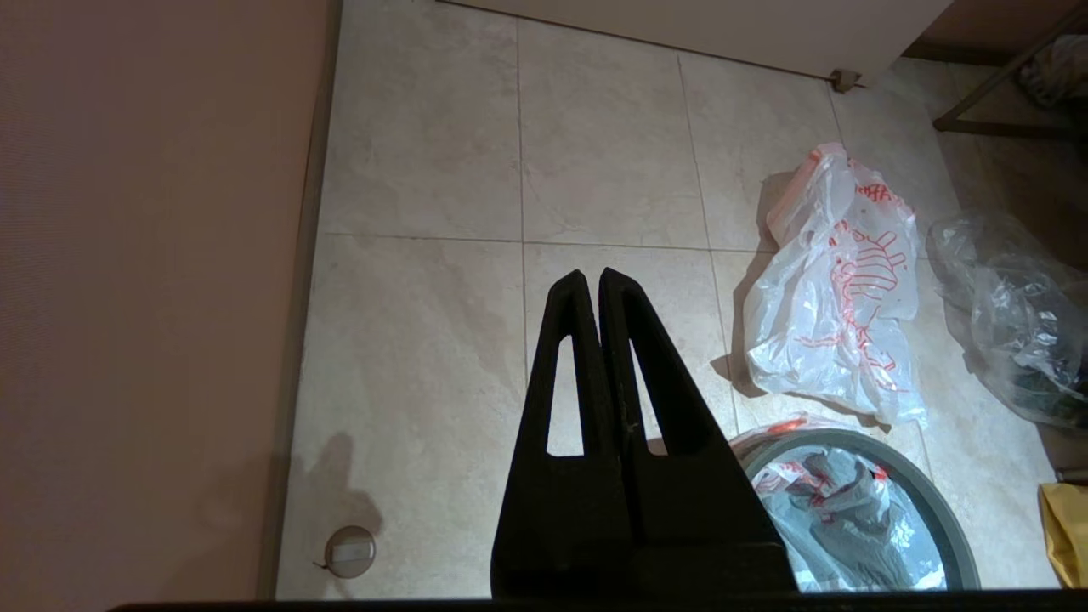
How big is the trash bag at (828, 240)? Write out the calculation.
True size ≈ 38.6 cm
Opposite edges: (824, 145), (836, 402)
Size in pixels = sqrt((836 - 824)^2 + (402 - 145)^2) = 257 px
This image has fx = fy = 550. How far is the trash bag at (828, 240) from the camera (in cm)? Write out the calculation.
Distance = focal length * true size / size in pixels = 550 * 38.6 / 257 = 82.6 cm
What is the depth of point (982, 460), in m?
0.839
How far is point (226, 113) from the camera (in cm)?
52.9
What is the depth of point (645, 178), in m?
0.963
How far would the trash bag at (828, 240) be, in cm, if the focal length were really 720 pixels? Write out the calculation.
Distance = focal length * true size / size in pixels = 720 * 38.6 / 257 = 108.1 cm
